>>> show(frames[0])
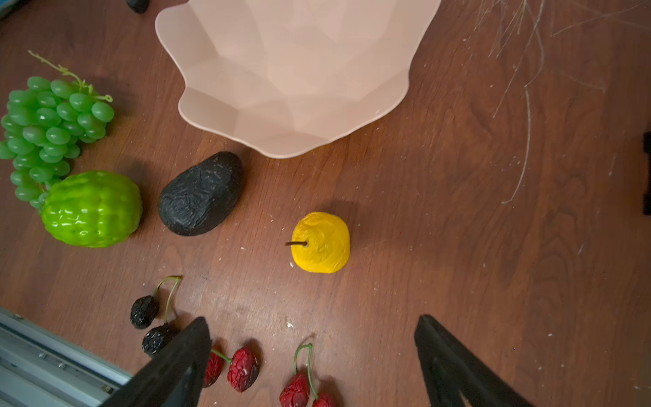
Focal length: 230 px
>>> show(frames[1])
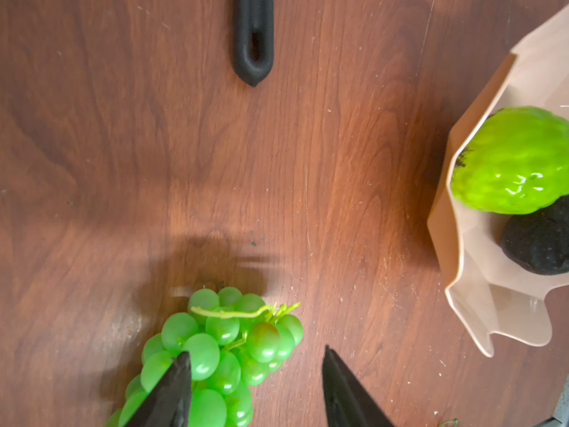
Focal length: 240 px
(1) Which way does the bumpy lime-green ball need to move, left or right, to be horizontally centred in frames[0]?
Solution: right
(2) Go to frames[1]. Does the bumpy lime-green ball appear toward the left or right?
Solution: right
